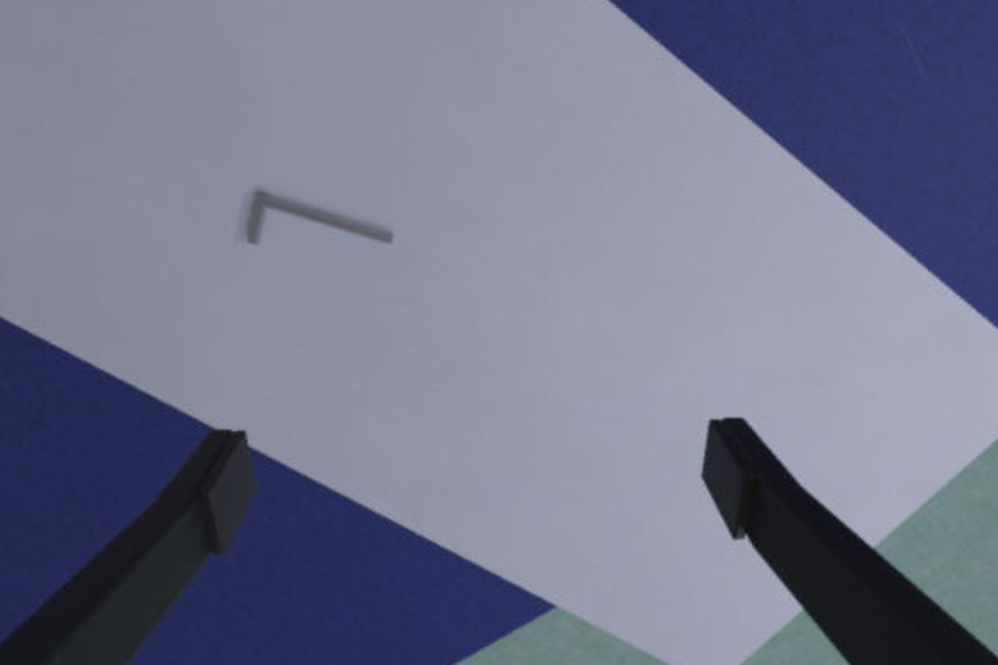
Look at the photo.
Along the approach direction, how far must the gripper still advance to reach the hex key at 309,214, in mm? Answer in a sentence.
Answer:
For the fingertips to be even with the hex key at 309,214, the arm must advance 163 mm.
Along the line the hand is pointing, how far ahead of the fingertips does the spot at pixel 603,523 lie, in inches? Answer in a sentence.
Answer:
Looking down the gripper's axis, the fingertips are behind the spot at pixel 603,523 by 6.6 in.
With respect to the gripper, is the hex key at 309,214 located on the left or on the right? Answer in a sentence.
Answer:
The side of the gripper that the hex key at 309,214 is on is the left.
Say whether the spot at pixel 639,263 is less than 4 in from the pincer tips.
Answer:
No.
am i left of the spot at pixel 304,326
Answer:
No.
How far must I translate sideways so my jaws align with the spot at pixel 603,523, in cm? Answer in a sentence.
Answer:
The lateral shift required before the jaws line up with the spot at pixel 603,523 is 6.9 cm to the right.
